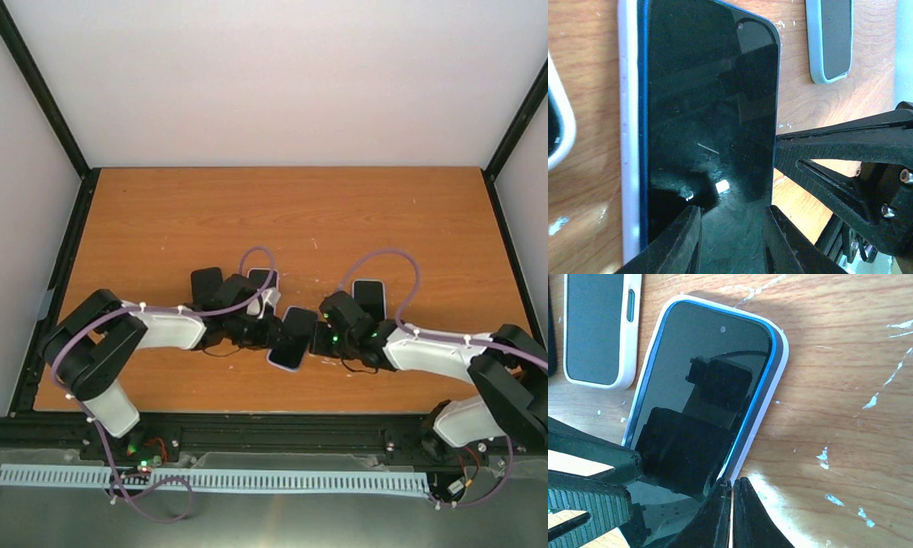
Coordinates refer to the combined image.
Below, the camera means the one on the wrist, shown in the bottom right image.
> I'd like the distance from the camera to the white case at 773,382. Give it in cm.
The camera is separated from the white case at 773,382 by 9.8 centimetres.
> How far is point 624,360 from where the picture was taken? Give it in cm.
Measured from the camera, point 624,360 is 13.8 centimetres away.
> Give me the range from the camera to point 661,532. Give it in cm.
Point 661,532 is at a depth of 12.5 centimetres.
